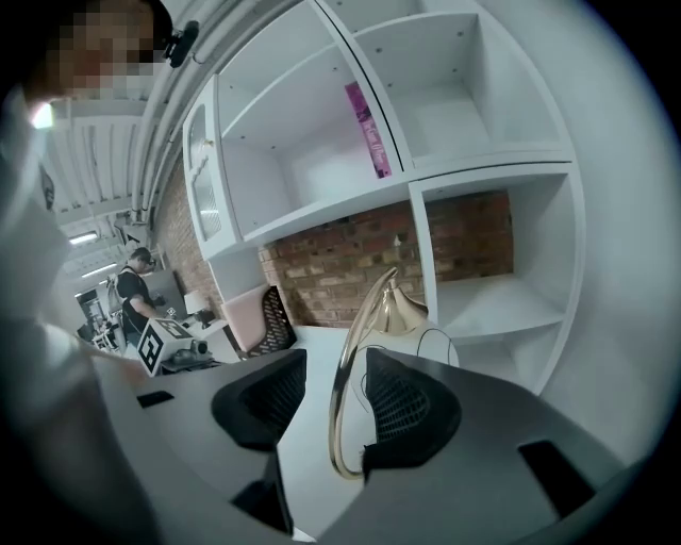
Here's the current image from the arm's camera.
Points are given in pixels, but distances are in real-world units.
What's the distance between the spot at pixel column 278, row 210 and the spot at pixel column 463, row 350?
783 mm
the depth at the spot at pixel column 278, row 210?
528 mm
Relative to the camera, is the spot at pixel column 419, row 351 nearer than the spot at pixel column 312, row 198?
yes
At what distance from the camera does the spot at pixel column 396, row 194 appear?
287 mm
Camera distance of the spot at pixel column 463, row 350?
405 mm
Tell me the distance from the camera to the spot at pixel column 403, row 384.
64 mm
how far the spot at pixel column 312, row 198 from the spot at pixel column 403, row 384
577 mm
